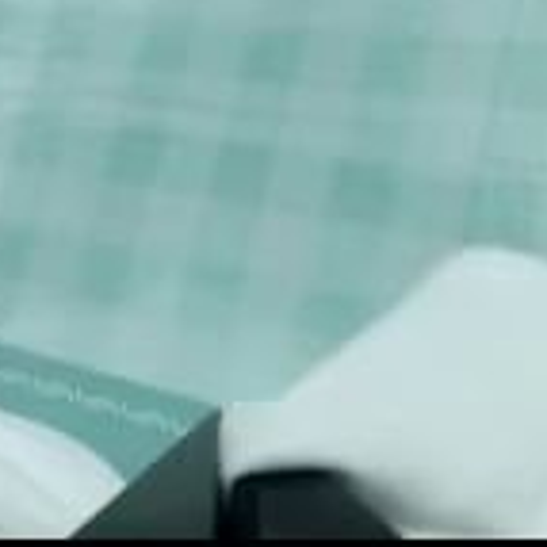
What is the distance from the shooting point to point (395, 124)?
51.6cm

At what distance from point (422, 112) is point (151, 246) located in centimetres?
18.5

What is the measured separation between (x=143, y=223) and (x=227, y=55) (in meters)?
0.120

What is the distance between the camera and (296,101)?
0.537 meters

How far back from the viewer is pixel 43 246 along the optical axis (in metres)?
0.578

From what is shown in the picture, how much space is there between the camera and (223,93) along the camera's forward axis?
21.76 inches

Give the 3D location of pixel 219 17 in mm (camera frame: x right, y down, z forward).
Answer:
(-34, -165, 560)

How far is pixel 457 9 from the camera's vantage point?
517 millimetres

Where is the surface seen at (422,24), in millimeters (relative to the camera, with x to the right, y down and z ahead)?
(88, -147, 521)

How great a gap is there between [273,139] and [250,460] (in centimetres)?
38.9

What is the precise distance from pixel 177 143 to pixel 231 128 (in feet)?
0.120

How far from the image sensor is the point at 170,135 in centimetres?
55.9

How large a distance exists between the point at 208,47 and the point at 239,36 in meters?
0.021

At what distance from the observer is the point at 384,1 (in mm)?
530

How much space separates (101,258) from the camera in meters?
0.565

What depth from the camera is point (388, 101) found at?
51.9 centimetres

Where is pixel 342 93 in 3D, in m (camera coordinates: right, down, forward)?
(0.041, -0.108, 0.529)

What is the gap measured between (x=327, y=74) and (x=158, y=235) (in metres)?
0.144

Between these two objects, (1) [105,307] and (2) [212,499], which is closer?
(2) [212,499]

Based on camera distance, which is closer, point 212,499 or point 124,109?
point 212,499
